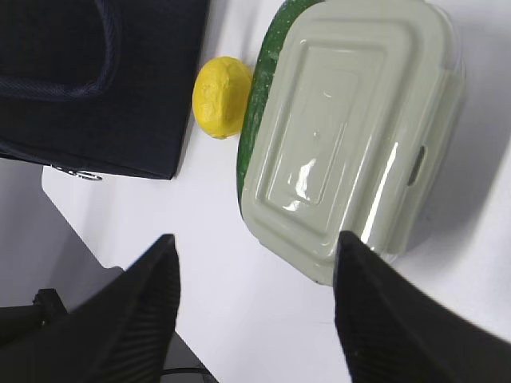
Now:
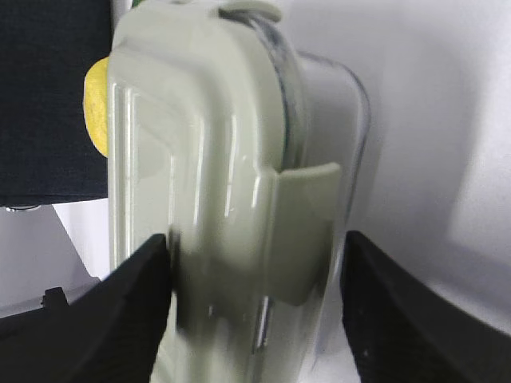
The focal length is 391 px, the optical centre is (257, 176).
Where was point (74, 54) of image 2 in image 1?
[172, 59]
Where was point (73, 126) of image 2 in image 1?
[157, 114]
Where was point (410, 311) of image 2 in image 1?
on the gripper
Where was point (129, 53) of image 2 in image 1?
[308, 28]
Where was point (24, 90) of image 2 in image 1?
[131, 77]
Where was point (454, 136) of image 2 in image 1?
[494, 93]
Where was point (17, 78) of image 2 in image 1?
[129, 67]
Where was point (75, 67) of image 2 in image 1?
[170, 69]
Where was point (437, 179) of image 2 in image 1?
[483, 118]
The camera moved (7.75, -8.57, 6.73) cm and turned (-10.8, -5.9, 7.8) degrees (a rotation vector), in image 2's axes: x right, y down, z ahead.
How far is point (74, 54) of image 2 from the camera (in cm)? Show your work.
Same point in image 1: (172, 59)
Lens distortion: small
Without the rotation = (172, 59) rotated by (10.8, 5.9, -7.8) degrees = (188, -13)
Disparity in x = 188 - 74 = 114 px
Pixels from centre = 188 - 257 = -69 px
Depth = (focal length * move right - pixels from centre * move ahead) / disparity = (391 * 7.75 - (-69) * 6.73) / 114 = (3030.25 - (-464.37)) / 114 = 3494.62 / 114 = 30.7 cm
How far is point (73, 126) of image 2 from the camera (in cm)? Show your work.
Same point in image 1: (157, 114)
Lens distortion: small
Without the rotation = (157, 114) rotated by (10.8, 5.9, -7.8) degrees = (183, 50)
Disparity in x = 183 - 73 = 110 px
Pixels from centre = 183 - 257 = -74 px
Depth = (focal length * move right - pixels from centre * move ahead) / disparity = (391 * 7.75 - (-74) * 6.73) / 110 = (3030.25 - (-498.02)) / 110 = 3528.27 / 110 = 32.1 cm
